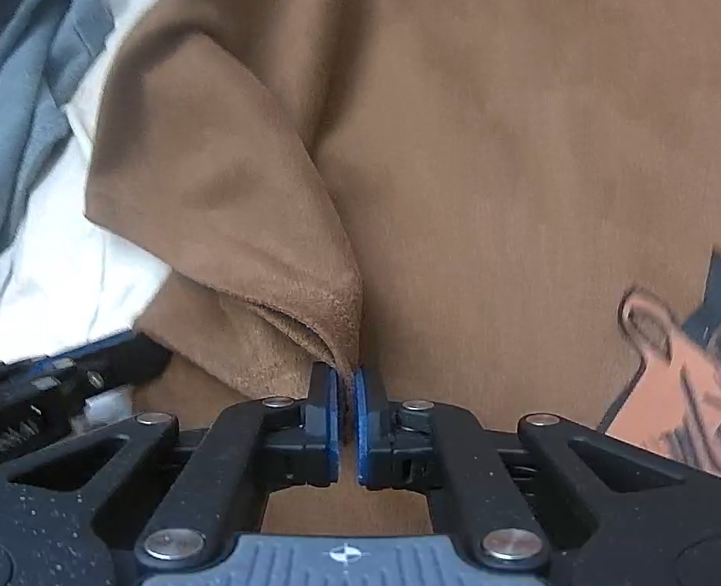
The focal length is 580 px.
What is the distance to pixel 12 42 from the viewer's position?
1.019 feet

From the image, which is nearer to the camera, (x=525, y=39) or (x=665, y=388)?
(x=665, y=388)

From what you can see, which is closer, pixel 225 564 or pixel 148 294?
pixel 225 564

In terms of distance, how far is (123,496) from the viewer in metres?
0.062

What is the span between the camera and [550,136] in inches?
6.91

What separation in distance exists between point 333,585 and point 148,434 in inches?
1.53

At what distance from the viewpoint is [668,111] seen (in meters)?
0.169

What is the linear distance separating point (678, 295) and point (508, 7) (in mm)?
124

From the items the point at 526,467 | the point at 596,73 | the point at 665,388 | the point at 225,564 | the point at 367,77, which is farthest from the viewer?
the point at 367,77

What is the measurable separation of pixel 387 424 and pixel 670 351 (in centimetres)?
10.5

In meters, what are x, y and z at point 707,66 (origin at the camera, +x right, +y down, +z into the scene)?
(0.126, -0.078, 0.167)

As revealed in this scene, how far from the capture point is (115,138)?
0.217m

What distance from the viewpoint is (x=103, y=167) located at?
220mm

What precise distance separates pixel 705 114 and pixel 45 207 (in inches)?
11.80

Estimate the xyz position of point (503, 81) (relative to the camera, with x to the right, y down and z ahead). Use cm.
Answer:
(5.0, -7.2, 18.5)

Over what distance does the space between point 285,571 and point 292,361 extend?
113mm

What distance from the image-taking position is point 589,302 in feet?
0.531

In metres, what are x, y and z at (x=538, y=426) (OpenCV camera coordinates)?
(0.027, 0.021, 0.082)

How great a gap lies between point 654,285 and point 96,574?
16.1 centimetres

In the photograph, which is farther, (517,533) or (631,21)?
(631,21)

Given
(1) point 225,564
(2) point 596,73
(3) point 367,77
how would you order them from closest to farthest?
(1) point 225,564 < (2) point 596,73 < (3) point 367,77

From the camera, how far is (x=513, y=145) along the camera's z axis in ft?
0.581

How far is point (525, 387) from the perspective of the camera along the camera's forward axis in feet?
0.529
